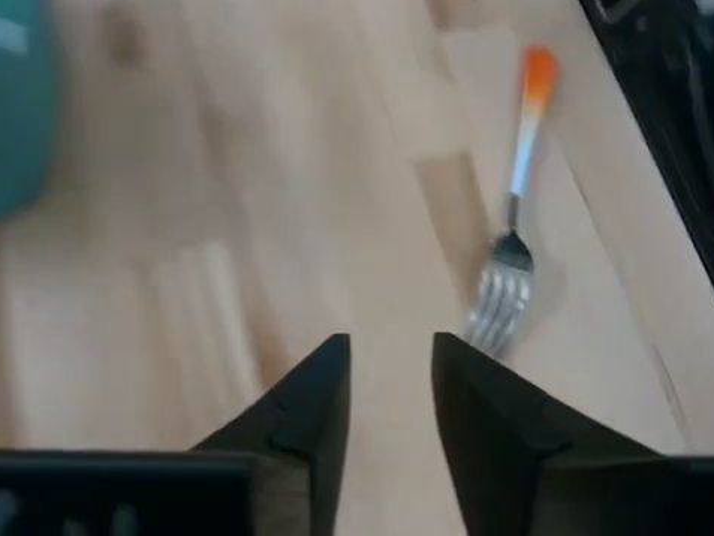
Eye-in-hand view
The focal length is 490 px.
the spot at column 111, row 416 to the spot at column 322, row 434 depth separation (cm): 12.1
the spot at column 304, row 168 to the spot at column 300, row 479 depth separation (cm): 18.0
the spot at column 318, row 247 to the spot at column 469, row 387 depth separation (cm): 13.9
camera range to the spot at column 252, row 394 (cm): 19.5
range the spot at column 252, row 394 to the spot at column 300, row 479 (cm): 15.5
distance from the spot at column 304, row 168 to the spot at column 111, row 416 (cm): 13.3
